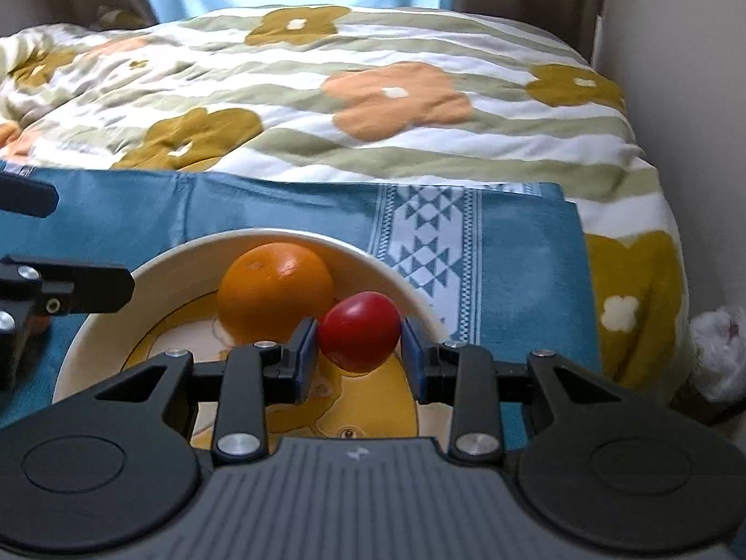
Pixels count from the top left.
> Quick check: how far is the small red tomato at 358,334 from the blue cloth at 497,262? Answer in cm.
13.5
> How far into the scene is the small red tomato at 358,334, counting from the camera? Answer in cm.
13.5
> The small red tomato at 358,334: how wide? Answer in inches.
1.2
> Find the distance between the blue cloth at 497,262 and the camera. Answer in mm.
238
